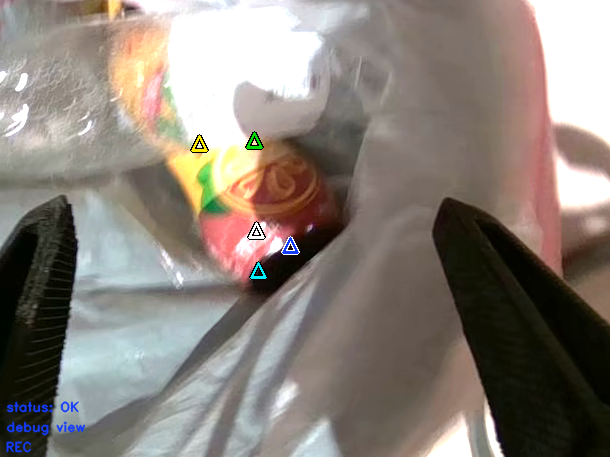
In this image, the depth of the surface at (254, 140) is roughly 31 cm.
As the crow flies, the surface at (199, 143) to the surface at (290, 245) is 7 cm.
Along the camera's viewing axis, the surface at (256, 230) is 30 cm out.
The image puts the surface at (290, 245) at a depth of 31 cm.
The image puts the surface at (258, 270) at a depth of 31 cm.
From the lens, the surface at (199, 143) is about 31 cm away.
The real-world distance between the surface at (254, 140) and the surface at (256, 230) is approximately 4 cm.
